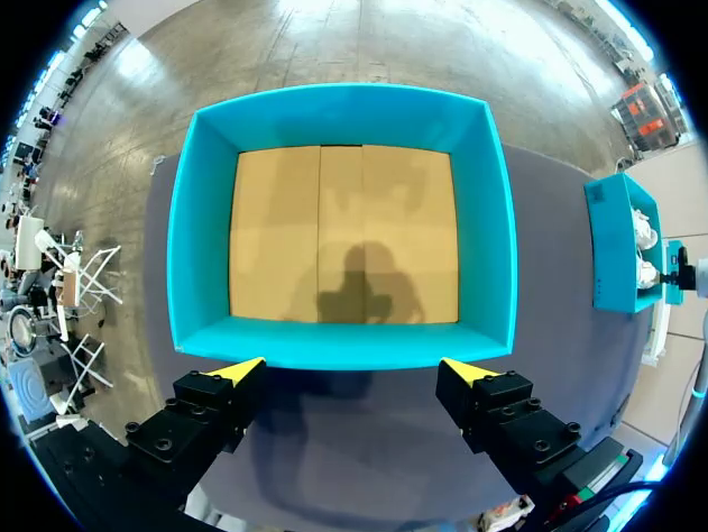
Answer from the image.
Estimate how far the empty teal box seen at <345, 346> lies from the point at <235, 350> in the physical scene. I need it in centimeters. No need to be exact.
12 centimeters.

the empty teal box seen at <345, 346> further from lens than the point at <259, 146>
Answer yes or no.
No.

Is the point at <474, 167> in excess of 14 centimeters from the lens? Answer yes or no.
Yes.

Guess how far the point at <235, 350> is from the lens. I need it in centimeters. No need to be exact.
21 centimeters.

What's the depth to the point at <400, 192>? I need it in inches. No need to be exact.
13 inches.

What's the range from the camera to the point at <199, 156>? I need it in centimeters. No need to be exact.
23 centimeters.

